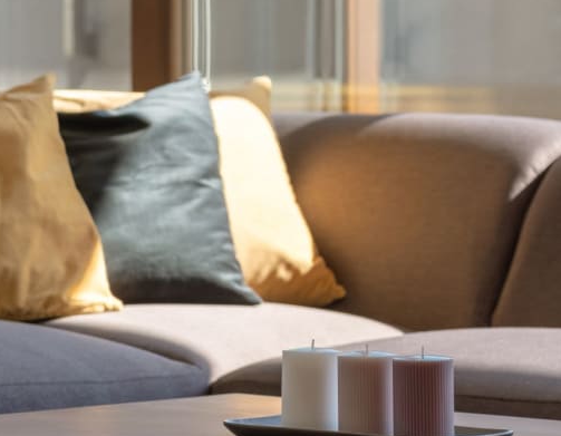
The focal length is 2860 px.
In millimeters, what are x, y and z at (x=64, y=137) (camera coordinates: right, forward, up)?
(-425, 5634, 158)

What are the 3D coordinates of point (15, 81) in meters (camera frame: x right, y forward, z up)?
(-0.76, 8.16, 0.39)

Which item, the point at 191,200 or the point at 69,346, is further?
the point at 191,200

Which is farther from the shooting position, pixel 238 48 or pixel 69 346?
pixel 238 48

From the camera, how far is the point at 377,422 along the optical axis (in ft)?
10.5

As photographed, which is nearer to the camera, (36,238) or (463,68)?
(36,238)

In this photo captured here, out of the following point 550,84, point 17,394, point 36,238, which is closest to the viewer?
point 17,394

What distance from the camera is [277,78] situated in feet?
24.2

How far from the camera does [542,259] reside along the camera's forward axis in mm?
5415

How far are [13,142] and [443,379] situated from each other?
226 centimetres

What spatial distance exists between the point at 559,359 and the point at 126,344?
83 cm

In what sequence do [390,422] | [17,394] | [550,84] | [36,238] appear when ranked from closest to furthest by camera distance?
1. [390,422]
2. [17,394]
3. [36,238]
4. [550,84]

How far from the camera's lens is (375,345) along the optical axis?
4694 millimetres

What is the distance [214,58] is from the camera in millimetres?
7589

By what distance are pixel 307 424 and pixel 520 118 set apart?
279 cm

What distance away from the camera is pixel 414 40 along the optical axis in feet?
23.0

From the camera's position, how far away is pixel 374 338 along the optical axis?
5261mm

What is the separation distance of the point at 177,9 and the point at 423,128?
186 cm

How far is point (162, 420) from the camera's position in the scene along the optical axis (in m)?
3.52

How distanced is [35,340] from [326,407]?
1349 mm

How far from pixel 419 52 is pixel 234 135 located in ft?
3.87

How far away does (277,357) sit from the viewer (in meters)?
4.83

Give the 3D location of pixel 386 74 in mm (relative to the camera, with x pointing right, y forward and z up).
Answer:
(262, 7077, 356)
